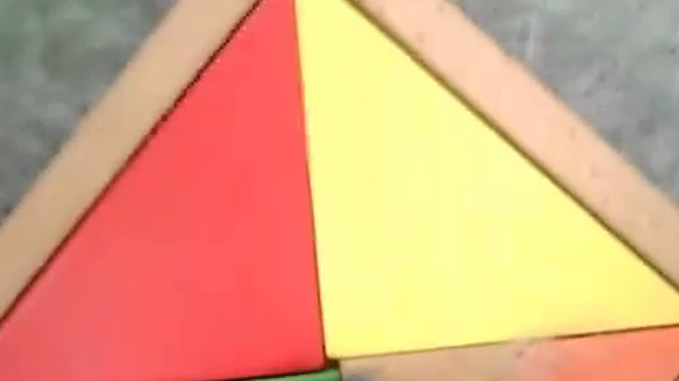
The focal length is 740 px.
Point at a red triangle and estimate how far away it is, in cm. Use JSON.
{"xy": [182, 283], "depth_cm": 13.1}
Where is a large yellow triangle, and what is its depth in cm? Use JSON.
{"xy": [448, 243], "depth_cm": 13.2}
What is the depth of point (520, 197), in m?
0.132
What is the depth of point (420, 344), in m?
0.134
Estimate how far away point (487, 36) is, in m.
0.130
